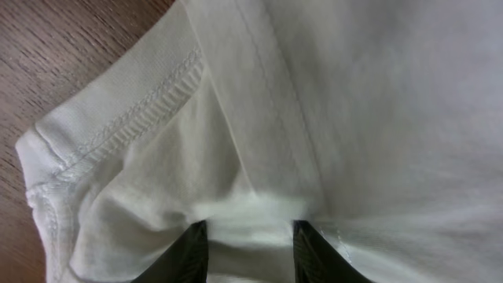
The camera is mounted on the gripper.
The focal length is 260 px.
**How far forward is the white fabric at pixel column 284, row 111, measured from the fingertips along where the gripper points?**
1.1 cm.

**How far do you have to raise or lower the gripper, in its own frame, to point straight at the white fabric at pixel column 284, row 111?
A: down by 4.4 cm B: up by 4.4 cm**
B

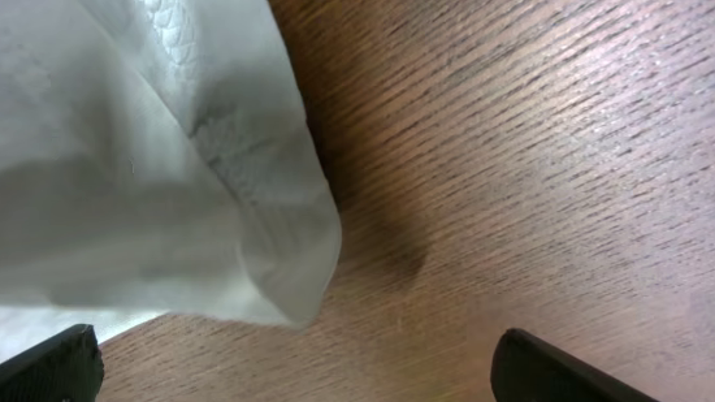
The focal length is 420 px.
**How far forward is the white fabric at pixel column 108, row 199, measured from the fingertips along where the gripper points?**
1.6 cm.

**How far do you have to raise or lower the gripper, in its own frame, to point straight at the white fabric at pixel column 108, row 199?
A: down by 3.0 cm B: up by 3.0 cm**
B

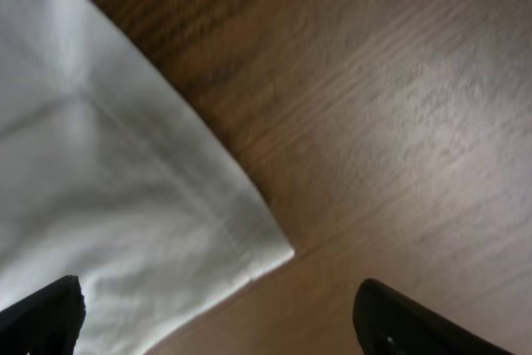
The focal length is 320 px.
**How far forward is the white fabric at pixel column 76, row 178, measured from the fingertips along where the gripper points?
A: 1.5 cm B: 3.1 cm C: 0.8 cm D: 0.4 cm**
B

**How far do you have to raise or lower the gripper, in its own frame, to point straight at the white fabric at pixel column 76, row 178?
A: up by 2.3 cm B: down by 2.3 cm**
A

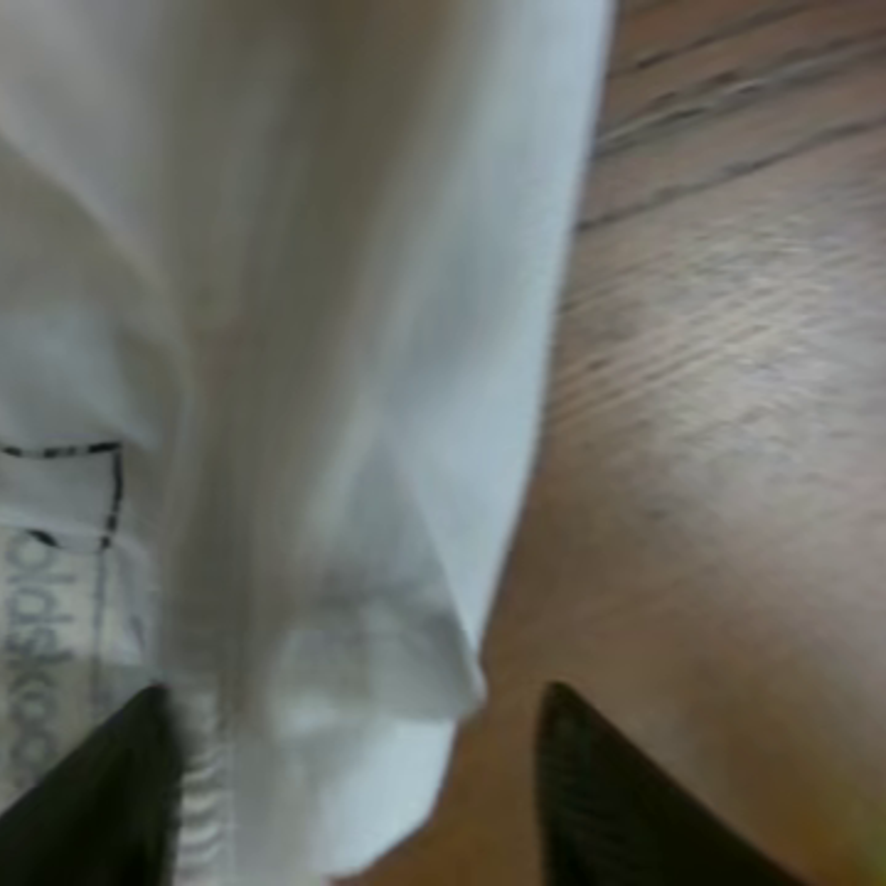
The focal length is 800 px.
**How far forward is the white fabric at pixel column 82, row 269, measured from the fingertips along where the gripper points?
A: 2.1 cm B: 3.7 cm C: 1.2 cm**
B

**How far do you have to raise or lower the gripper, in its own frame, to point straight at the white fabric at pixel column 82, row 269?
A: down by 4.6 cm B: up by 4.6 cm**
B

